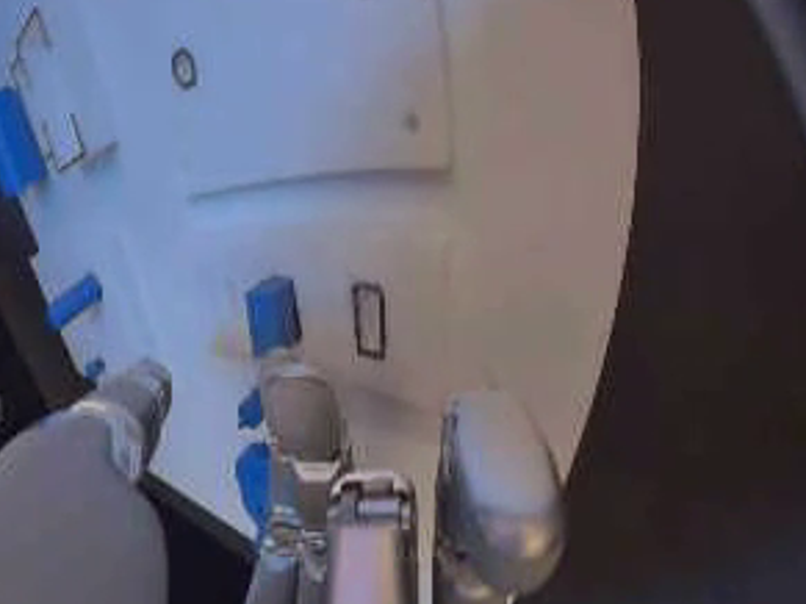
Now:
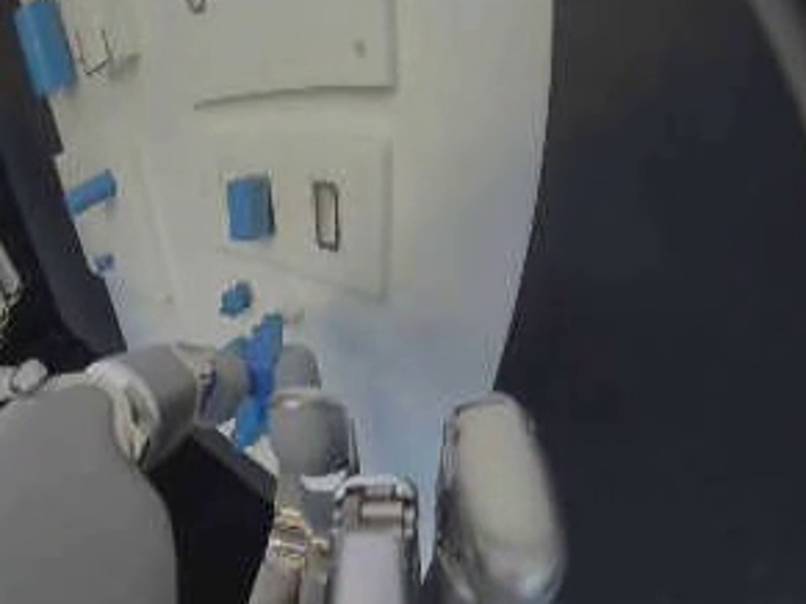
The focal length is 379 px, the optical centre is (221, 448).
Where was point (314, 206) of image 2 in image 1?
[353, 310]
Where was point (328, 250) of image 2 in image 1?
[371, 359]
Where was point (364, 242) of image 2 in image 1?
[415, 348]
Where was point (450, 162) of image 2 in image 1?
[520, 252]
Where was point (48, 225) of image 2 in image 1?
[34, 336]
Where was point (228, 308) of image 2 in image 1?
[247, 420]
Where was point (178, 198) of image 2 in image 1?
[177, 303]
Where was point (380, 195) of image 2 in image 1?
[436, 295]
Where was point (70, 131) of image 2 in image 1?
[46, 234]
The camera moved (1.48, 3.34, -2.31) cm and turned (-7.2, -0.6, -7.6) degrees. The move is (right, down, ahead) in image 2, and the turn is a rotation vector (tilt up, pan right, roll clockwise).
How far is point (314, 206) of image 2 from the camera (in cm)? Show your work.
In image 1: (353, 310)
Lens distortion: too large to triangulate
Depth by eye: about 14.4 cm
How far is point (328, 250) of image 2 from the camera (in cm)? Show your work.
In image 1: (371, 359)
Lens distortion: too large to triangulate
Depth by eye: about 15.1 cm
